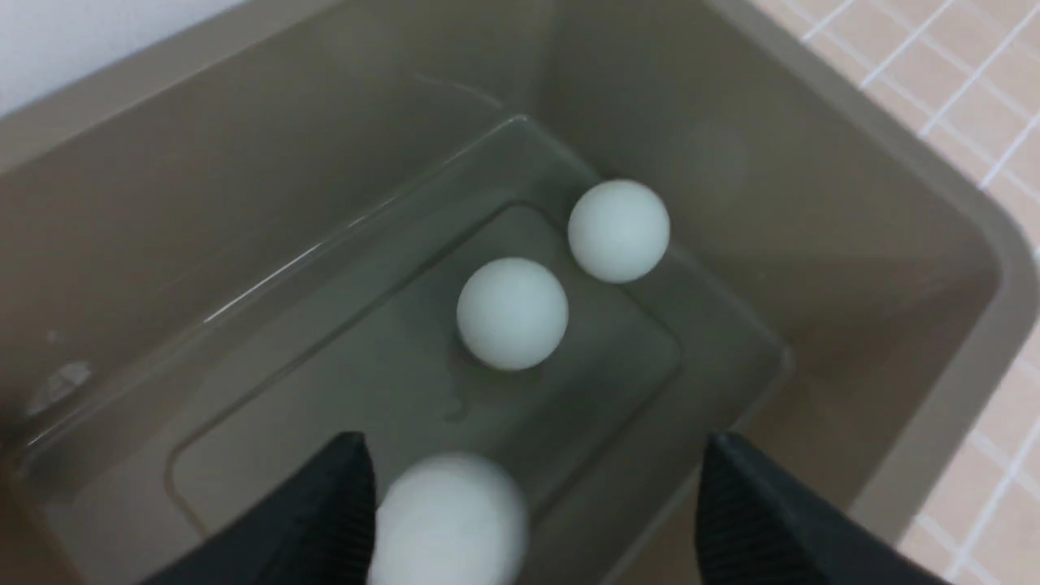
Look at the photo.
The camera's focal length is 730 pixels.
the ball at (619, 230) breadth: 4.0 cm
